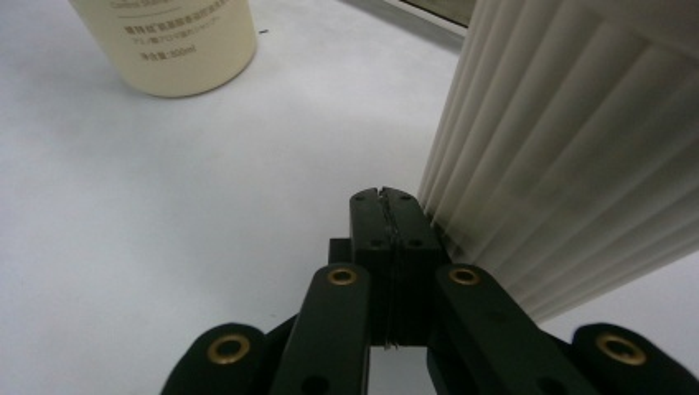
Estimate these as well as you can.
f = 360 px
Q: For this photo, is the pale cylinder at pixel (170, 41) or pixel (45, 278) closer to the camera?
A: pixel (45, 278)
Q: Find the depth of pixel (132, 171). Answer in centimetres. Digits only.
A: 16.4
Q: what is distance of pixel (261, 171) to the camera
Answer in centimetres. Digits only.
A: 16.3
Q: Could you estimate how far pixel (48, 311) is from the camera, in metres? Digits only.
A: 0.131
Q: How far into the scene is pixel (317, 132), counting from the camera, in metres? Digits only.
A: 0.175
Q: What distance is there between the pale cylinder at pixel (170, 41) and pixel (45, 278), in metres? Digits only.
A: 0.111
